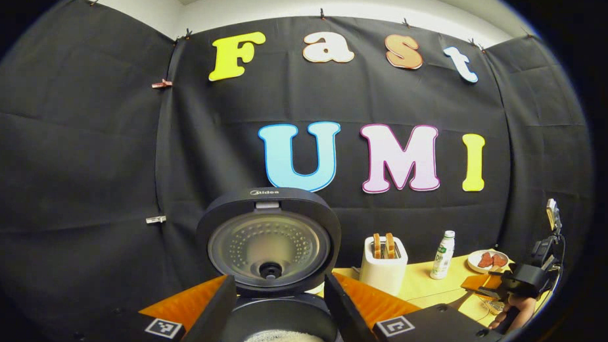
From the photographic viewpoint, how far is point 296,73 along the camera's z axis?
0.869m

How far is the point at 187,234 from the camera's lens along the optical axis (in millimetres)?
820

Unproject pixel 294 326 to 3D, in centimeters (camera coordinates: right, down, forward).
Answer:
(-0.5, 36.5, 32.3)

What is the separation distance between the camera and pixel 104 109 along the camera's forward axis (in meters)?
0.495

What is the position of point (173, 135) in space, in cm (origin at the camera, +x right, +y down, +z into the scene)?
(-60.8, -20.1, 84.3)

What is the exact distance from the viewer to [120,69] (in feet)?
1.748

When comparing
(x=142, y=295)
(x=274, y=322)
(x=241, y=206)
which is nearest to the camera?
(x=241, y=206)

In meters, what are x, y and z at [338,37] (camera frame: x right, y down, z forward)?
(0.205, -0.779, 0.868)

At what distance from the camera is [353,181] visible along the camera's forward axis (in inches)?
33.41

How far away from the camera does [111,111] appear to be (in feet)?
1.741

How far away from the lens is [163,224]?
0.788m

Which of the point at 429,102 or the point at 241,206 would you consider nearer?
the point at 241,206

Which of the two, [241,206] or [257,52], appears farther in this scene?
[257,52]

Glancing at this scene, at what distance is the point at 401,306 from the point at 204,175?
91.0 cm

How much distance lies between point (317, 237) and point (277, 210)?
0.100 m

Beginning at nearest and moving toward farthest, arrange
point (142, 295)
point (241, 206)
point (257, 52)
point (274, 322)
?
point (241, 206) → point (274, 322) → point (142, 295) → point (257, 52)

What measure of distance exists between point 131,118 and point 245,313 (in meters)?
0.914

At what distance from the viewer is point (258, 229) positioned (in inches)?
12.13

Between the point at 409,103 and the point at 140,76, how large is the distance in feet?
4.071

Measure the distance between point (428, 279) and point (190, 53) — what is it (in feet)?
5.312

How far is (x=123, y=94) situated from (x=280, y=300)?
1.003 meters

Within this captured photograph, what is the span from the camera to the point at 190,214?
833 millimetres
